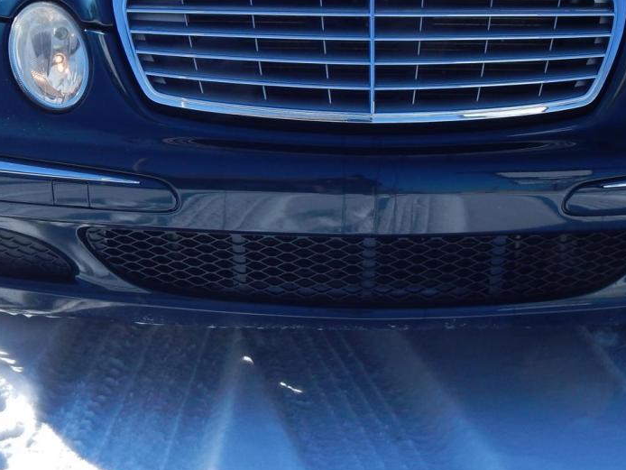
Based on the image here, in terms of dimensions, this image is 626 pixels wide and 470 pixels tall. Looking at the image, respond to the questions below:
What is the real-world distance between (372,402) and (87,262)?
0.63 meters

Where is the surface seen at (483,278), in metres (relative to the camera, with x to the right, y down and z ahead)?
(0.30, 0.07, 1.92)

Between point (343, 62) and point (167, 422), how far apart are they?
0.75m

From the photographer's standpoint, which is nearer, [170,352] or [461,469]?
[461,469]

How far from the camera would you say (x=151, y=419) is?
2096mm

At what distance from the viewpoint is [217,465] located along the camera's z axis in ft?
6.38

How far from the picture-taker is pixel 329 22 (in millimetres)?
1851

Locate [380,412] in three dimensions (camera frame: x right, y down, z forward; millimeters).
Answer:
(128, 336, 2135)

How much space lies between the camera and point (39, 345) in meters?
2.36

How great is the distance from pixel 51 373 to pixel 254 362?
1.35ft

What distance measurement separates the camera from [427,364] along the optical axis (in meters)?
2.34

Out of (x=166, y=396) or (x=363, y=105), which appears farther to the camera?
(x=166, y=396)

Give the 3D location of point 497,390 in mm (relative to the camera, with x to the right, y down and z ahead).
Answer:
(367, 307, 2228)

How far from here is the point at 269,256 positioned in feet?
6.23

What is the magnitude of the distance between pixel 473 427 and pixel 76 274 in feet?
2.56

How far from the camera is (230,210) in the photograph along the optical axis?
1.82 metres

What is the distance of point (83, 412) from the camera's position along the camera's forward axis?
2.11m

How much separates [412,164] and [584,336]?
85 centimetres

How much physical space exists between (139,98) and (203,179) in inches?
7.5

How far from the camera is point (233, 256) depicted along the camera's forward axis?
190cm

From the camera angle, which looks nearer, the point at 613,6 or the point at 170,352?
the point at 613,6
